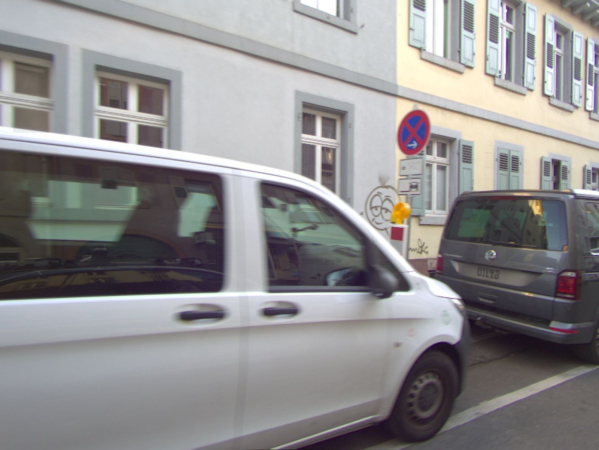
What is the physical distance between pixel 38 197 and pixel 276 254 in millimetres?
1093

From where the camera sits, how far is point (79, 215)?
4.77 feet

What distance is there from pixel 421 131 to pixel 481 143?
18.0 ft

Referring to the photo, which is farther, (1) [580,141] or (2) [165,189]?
(1) [580,141]

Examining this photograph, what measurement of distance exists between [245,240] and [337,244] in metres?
0.65

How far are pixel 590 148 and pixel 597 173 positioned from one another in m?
1.07

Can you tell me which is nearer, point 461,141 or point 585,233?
point 585,233

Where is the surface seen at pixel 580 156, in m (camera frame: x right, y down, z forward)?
(9.07, -2.12, 12.27)

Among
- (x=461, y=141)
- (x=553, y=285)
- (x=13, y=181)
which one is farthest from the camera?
(x=461, y=141)

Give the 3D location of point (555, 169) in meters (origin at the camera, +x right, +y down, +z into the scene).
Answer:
(7.97, -1.67, 11.83)

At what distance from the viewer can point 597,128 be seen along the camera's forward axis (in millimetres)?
12987

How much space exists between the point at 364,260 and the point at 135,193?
1.44 metres

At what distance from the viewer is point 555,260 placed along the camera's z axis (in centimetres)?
411

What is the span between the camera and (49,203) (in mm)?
1411

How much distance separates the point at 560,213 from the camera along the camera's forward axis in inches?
160

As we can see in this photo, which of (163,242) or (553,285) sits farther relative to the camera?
(553,285)

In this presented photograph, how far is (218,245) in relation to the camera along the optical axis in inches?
70.6

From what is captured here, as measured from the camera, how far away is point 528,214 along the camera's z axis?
4.40m

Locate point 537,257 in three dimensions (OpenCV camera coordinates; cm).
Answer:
(267, 35, 425)

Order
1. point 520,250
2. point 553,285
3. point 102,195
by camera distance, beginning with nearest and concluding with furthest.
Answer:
point 102,195 < point 553,285 < point 520,250

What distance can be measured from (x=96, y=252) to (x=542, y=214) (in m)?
4.58

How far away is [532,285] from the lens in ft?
14.0

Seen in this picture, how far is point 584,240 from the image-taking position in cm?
415
